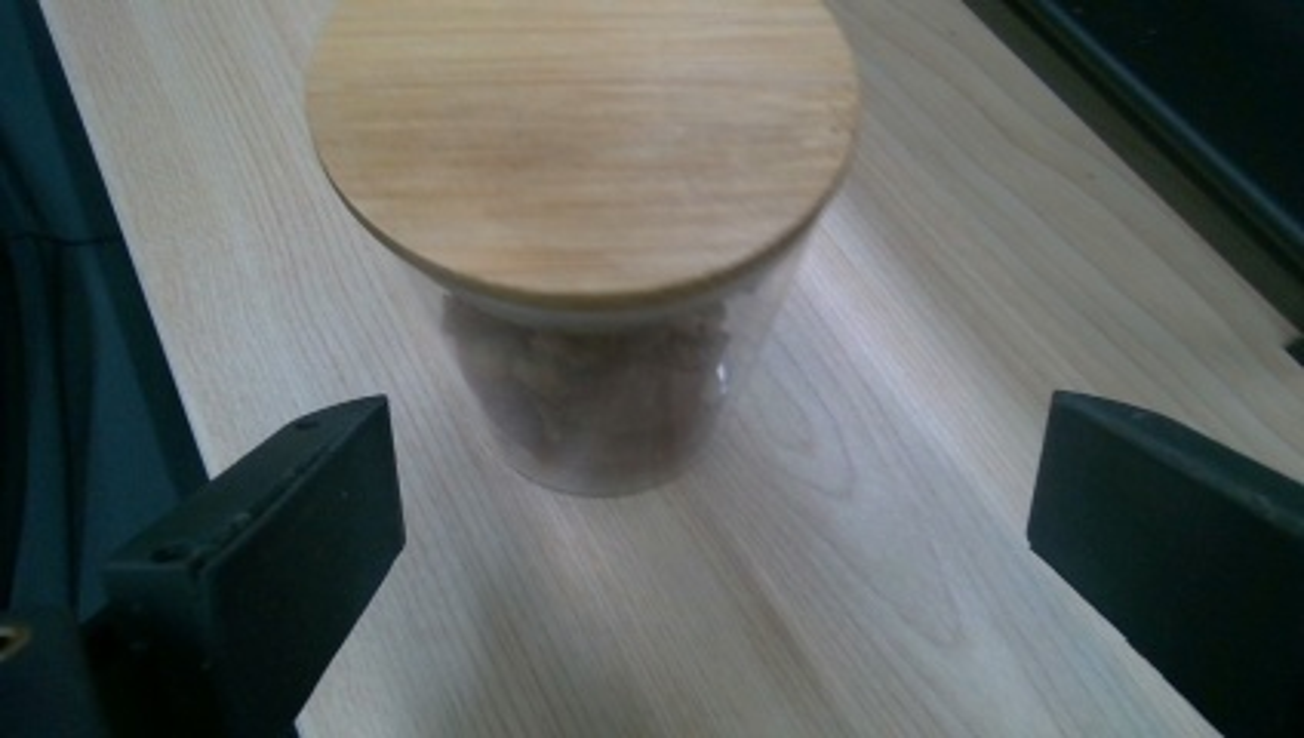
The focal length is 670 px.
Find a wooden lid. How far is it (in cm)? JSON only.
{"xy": [585, 149], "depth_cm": 7.7}
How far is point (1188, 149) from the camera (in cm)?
17.6
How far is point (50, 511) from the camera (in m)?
0.185
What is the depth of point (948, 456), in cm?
15.4
